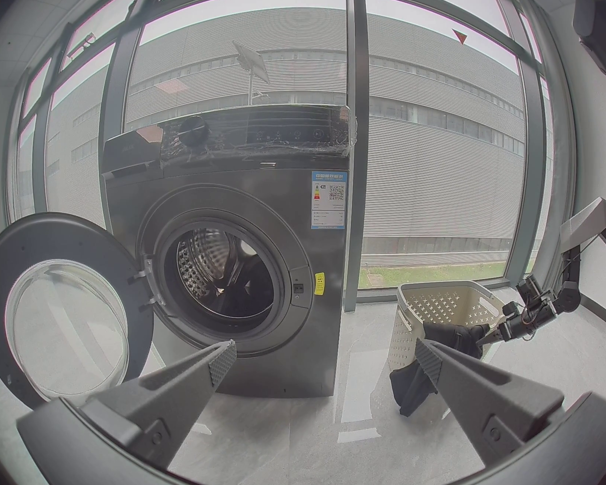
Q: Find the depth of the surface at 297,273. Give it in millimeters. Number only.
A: 412
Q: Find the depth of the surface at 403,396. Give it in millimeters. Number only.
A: 441
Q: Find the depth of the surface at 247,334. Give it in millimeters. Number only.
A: 467
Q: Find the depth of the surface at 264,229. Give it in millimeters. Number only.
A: 385
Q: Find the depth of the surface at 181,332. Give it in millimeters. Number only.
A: 479
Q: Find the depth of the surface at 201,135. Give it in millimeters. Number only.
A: 319
